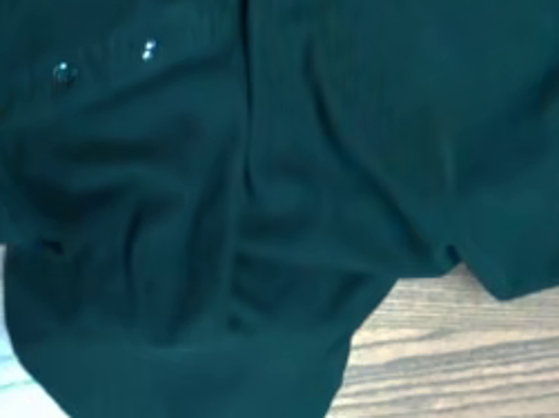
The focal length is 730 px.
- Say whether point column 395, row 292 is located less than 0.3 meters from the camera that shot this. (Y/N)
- N.
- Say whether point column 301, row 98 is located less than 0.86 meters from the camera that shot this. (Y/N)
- Y.
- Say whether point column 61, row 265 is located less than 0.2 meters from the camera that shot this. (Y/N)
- N.
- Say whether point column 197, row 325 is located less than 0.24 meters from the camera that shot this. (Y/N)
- N.
